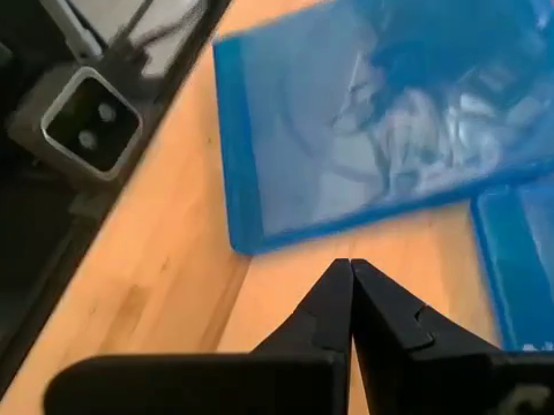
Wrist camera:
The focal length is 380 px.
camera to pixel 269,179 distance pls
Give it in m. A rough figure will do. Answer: 0.17 m
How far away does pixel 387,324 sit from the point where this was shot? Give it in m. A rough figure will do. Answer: 0.06 m
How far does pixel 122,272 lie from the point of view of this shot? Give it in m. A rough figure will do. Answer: 0.20 m
